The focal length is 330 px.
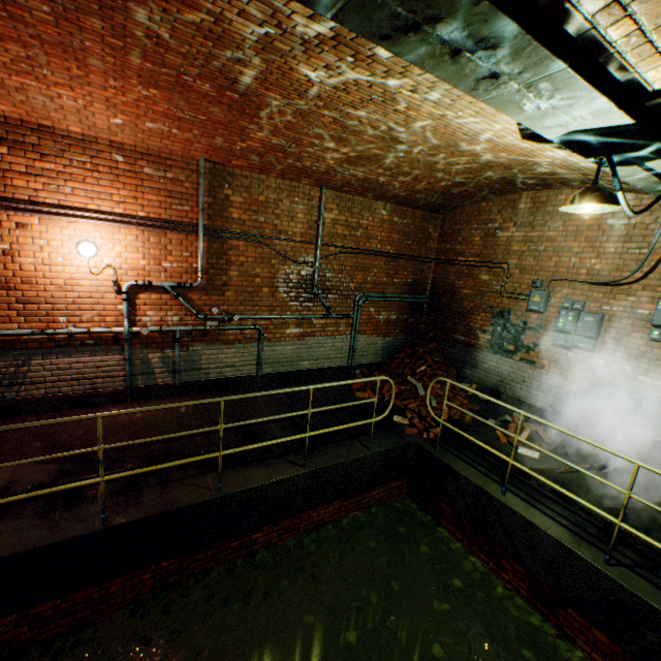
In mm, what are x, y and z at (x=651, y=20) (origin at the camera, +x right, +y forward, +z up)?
(1690, 1742, 1636)

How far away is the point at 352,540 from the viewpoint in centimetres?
596

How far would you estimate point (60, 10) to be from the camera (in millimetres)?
2549

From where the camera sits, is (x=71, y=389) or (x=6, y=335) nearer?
(x=6, y=335)

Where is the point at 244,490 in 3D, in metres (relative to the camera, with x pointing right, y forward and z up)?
(-1.16, 4.45, -2.15)

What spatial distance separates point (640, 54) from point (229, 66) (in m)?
3.11

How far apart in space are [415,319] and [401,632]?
6.75 meters

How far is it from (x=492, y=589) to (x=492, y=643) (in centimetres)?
84

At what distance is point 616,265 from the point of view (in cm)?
537

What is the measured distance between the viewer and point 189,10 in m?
2.29

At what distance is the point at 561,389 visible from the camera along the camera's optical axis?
610 cm

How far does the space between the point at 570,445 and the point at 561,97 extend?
5624 millimetres

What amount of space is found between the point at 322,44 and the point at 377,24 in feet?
2.94

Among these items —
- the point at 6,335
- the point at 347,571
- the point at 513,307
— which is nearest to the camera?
the point at 6,335

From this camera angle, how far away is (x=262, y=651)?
5.42 meters

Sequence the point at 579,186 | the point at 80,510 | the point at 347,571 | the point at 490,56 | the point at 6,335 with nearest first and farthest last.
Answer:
the point at 490,56 → the point at 80,510 → the point at 6,335 → the point at 579,186 → the point at 347,571

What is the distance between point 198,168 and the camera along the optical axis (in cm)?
534

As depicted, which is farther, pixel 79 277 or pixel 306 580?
pixel 306 580

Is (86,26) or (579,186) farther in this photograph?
(579,186)

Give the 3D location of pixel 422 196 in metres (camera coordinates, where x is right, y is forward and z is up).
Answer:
(1.98, 7.06, 2.86)

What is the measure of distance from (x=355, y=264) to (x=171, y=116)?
14.0 feet

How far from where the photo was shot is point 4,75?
3467mm

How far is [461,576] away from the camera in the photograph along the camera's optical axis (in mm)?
5410
